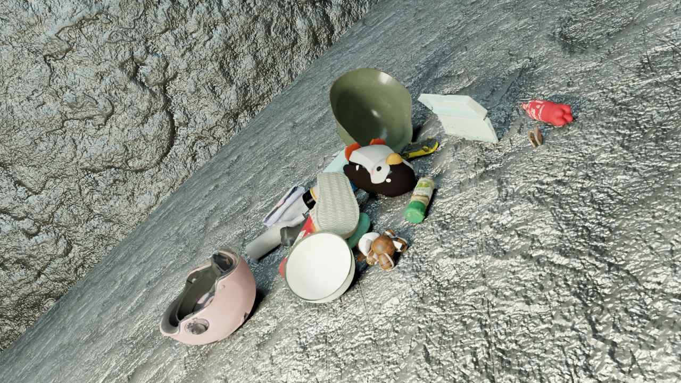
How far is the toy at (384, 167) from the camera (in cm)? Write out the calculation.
Endpoints: (343, 170), (413, 170)
Physical span ≈ 17.0 cm
Span in pixels = 413 - 343 = 70 px
Focal length ≈ 490 px
Depth = focal length * physical span / span in pixels = 490 * 17.0 / 70 = 119.0 cm
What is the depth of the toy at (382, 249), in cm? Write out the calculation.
Endpoints: (356, 246), (408, 246)
Physical span ≈ 10.7 cm
Span in pixels = 408 - 356 = 52 px
Depth = focal length * physical span / span in pixels = 490 * 10.7 / 52 = 100.8 cm
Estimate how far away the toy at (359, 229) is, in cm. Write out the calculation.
Endpoints: (367, 214), (351, 248)
Physical span ≈ 8.8 cm
Span in pixels = sqrt((367 - 351)^2 + (248 - 214)^2) = 38 px
Depth = focal length * physical span / span in pixels = 490 * 8.8 / 38 = 113.5 cm
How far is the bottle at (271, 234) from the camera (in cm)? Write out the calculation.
Endpoints: (247, 255), (304, 215)
Physical span ≈ 19.5 cm
Span in pixels = sqrt((304 - 247)^2 + (255 - 215)^2) = 70 px
Depth = focal length * physical span / span in pixels = 490 * 19.5 / 70 = 136.5 cm
